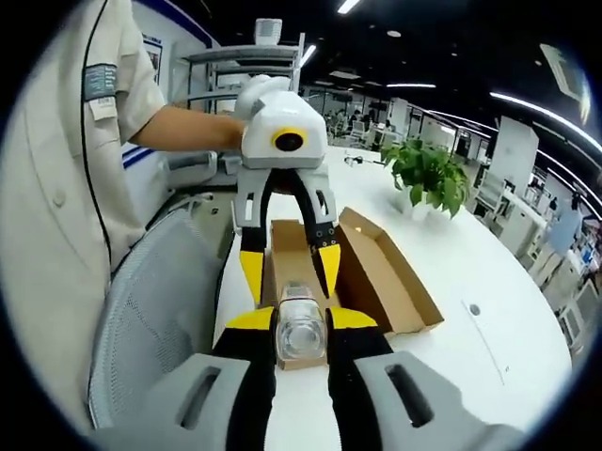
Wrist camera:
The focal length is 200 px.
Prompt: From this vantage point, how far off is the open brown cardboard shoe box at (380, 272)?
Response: about 35.9 centimeters

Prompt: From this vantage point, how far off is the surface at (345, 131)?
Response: about 529.7 centimeters

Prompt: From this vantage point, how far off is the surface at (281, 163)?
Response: about 17.5 centimeters

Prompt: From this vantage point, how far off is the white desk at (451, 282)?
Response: about 41.2 centimeters

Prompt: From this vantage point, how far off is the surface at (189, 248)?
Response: about 33.6 centimeters

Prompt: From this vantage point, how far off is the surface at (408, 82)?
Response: about 398.5 centimeters

